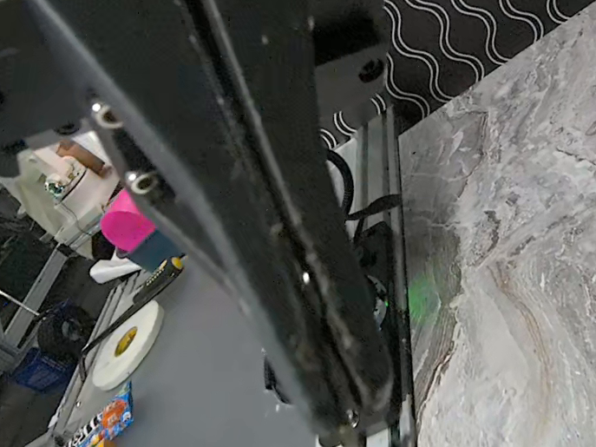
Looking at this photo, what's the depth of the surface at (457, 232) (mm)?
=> 496
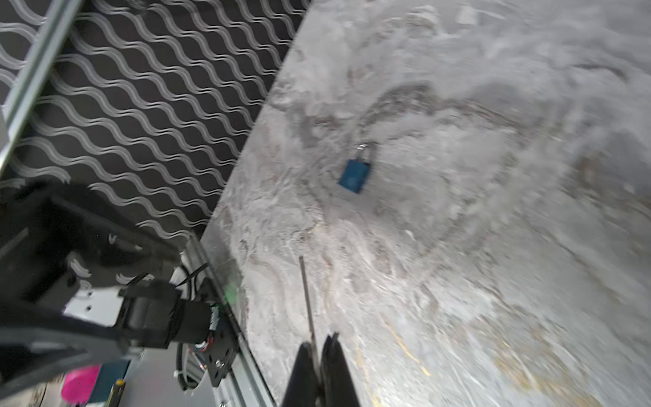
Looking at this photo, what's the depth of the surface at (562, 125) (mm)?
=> 235
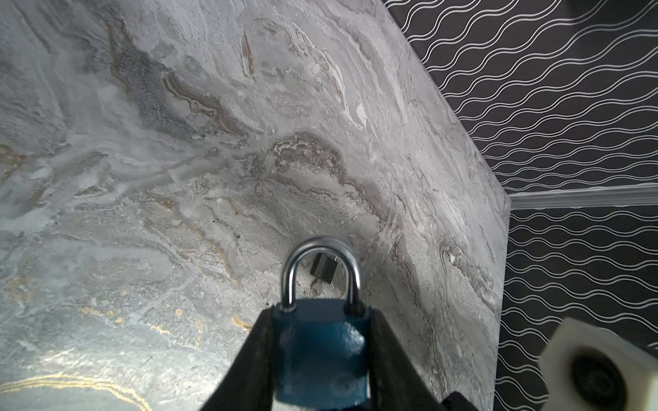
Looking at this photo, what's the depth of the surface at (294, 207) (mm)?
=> 287
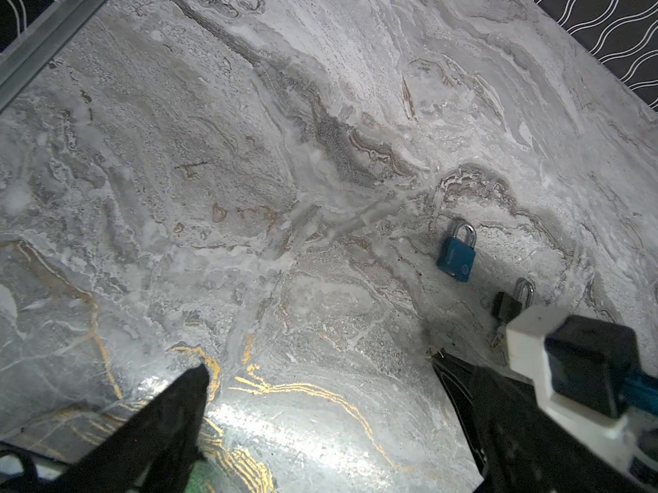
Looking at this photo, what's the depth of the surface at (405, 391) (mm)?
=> 279
